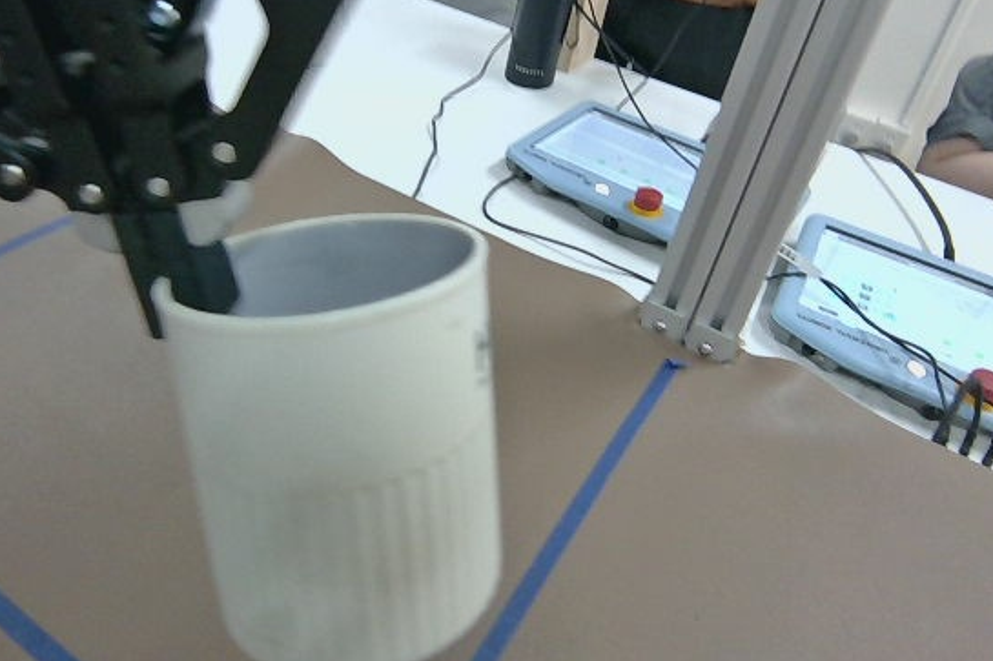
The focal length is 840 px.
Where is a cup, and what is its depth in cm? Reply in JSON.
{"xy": [339, 414], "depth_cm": 16.9}
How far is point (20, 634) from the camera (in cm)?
34.8
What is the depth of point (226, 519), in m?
0.186
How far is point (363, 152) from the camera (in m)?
0.946
